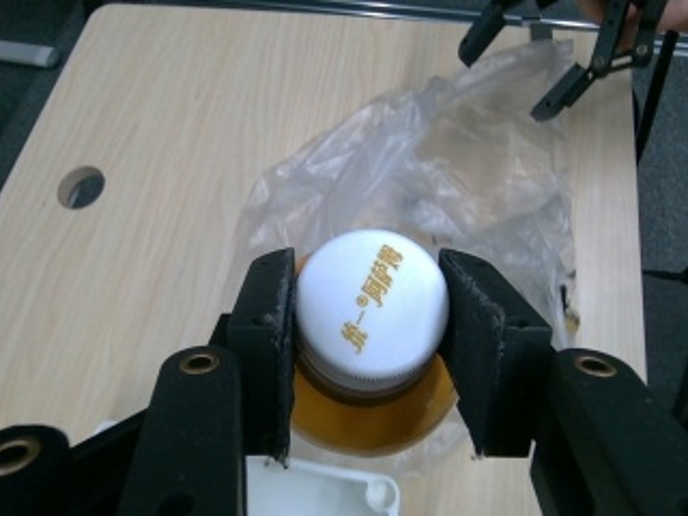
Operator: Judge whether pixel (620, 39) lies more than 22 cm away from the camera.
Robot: Yes
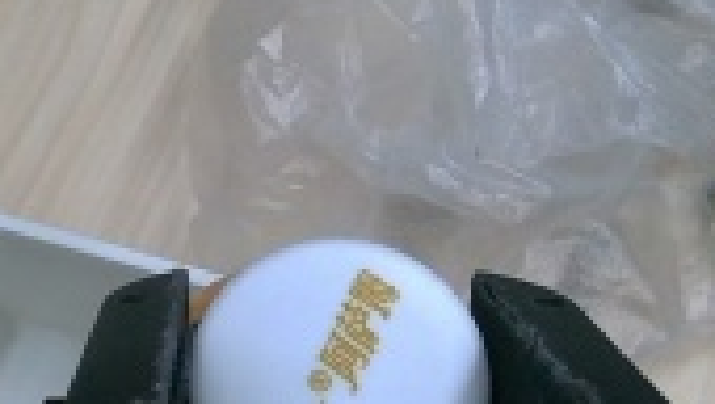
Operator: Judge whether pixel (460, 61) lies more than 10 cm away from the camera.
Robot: Yes
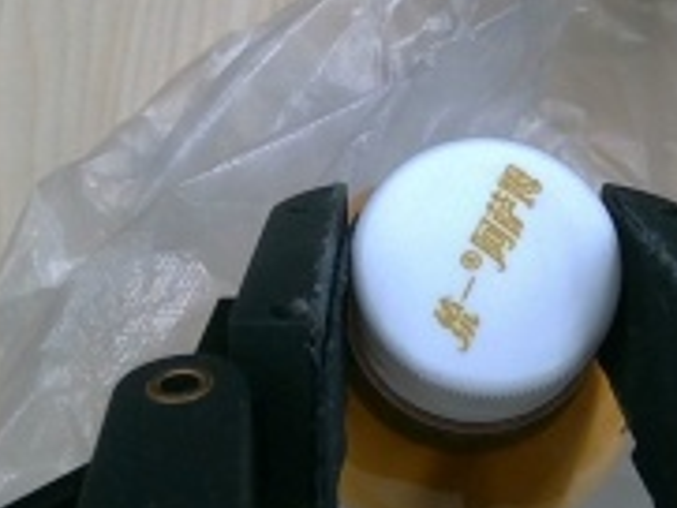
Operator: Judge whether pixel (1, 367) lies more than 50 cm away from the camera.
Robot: No
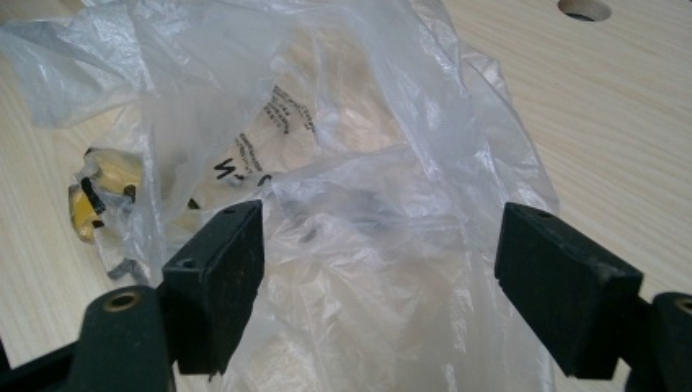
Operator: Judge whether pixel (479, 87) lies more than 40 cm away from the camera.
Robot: No
